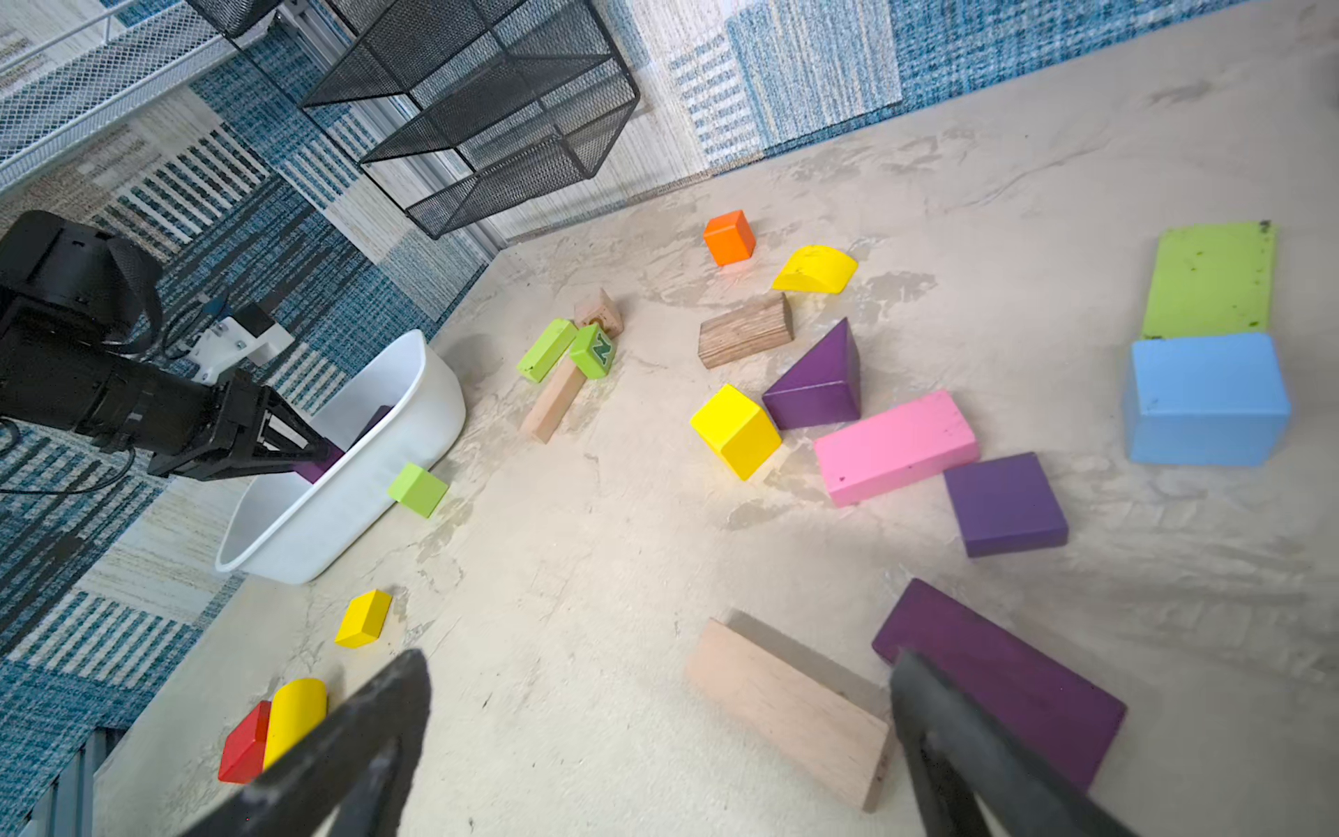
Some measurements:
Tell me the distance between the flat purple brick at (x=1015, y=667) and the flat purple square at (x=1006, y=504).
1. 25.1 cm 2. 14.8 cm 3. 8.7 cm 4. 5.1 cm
4. 5.1 cm
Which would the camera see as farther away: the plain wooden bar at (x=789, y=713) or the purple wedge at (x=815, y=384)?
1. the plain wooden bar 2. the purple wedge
2. the purple wedge
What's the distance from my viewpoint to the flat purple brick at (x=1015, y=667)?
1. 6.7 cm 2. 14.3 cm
2. 14.3 cm
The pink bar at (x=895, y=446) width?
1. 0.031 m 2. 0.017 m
1. 0.031 m
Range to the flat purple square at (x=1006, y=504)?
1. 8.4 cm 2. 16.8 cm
2. 16.8 cm
